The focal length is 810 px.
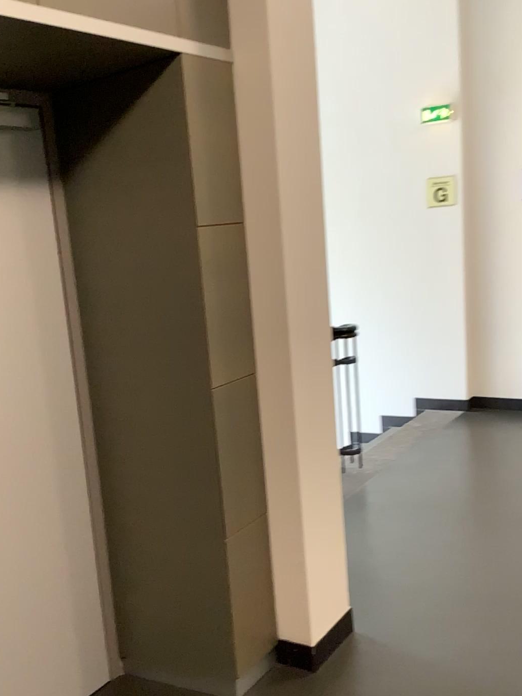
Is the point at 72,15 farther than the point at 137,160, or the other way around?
the point at 137,160

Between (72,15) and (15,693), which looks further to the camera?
(15,693)

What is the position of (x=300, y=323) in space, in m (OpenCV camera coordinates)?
(0.14, -0.08, 2.76)

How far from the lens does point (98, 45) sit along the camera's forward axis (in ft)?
7.18

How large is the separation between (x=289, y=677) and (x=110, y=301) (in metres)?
1.44

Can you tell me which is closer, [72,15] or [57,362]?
[72,15]

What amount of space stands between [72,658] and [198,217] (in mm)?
1539

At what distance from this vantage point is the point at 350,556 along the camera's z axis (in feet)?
12.3

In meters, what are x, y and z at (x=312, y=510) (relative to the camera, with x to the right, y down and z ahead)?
(0.18, 0.57, 2.85)

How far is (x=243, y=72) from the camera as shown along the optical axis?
2535mm

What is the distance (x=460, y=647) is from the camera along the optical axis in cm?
291

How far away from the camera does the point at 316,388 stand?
280 centimetres

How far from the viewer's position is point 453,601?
3252 mm

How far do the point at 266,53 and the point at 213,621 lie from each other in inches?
72.2

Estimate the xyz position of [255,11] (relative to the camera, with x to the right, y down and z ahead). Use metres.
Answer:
(-0.02, -1.02, 2.51)

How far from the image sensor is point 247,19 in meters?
2.52

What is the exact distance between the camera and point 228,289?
256 cm

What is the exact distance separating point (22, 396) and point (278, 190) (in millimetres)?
1039

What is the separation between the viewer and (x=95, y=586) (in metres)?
2.80

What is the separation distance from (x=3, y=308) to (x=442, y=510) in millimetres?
2670

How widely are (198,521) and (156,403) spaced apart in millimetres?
415
